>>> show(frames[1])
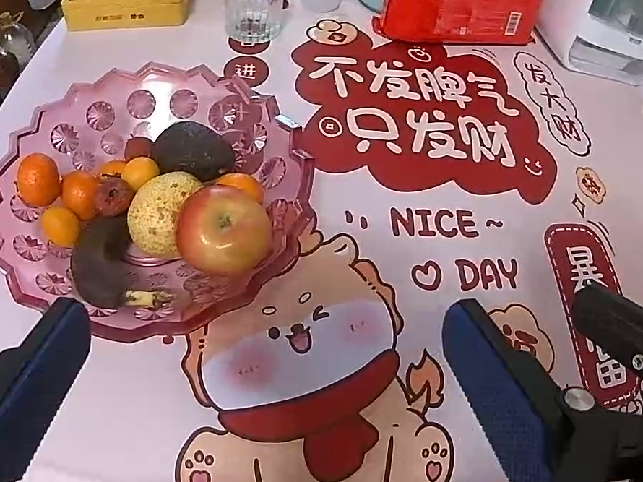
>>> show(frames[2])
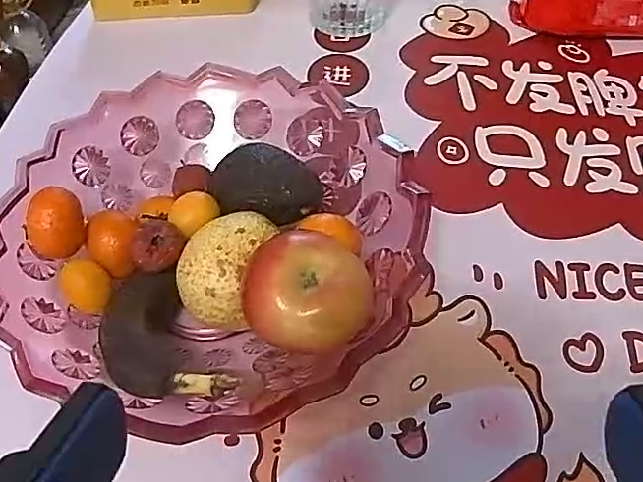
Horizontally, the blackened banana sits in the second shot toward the left.
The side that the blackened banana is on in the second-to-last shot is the left.
